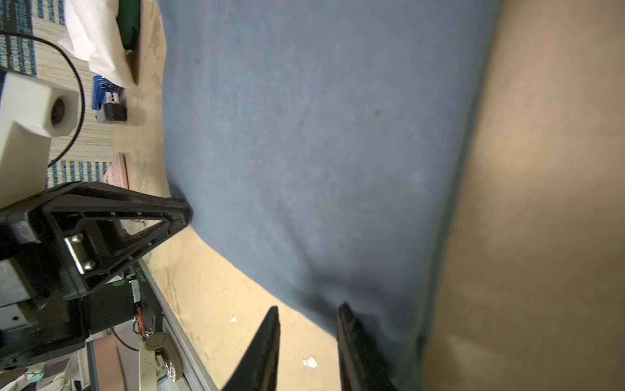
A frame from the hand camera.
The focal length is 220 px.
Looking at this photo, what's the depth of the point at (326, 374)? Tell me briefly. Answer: About 0.111m.
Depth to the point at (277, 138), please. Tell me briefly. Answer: Somewhere near 0.096m.
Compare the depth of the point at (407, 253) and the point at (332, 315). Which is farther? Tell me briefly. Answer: The point at (332, 315) lies farther out.
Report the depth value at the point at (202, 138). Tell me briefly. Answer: It's roughly 0.147m from the lens.
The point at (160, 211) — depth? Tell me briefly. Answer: Around 0.173m.
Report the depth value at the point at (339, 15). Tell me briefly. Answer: Depth: 0.073m.
